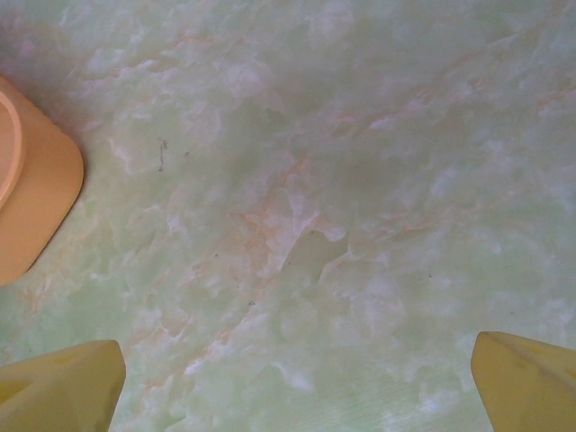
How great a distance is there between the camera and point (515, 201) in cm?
19.6

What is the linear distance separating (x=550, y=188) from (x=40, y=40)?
1.440 feet

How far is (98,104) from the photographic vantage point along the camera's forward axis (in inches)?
11.83

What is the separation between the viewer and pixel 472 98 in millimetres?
211

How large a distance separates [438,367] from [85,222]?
0.278 m

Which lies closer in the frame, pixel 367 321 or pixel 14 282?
pixel 367 321

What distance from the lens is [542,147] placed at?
0.196 meters

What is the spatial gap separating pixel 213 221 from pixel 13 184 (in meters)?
0.131

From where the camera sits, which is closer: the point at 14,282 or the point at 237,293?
the point at 237,293

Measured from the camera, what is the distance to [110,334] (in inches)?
10.28

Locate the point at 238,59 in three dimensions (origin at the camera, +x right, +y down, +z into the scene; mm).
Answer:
(-39, -119, 265)

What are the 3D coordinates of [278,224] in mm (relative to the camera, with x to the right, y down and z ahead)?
(-8, 5, 235)

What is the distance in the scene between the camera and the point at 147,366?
24.8 cm

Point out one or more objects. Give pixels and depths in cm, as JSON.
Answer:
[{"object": "desk", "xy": [315, 180], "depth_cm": 23.3}]

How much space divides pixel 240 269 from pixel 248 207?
0.043 meters

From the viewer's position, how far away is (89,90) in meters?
0.306

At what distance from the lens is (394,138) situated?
22.1 cm

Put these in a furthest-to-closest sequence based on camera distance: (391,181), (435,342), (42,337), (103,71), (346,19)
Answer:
(103,71)
(42,337)
(346,19)
(391,181)
(435,342)
